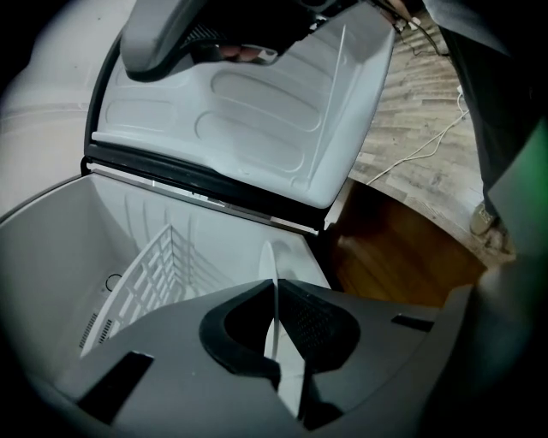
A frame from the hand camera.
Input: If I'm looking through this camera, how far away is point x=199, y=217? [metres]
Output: 0.188 m
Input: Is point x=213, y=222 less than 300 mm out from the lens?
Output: yes
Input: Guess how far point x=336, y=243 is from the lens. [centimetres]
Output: 22.8 cm
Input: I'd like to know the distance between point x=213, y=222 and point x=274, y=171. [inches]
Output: 4.9 in
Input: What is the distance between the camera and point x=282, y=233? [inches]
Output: 9.1 in
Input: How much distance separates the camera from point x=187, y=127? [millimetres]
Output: 127 mm
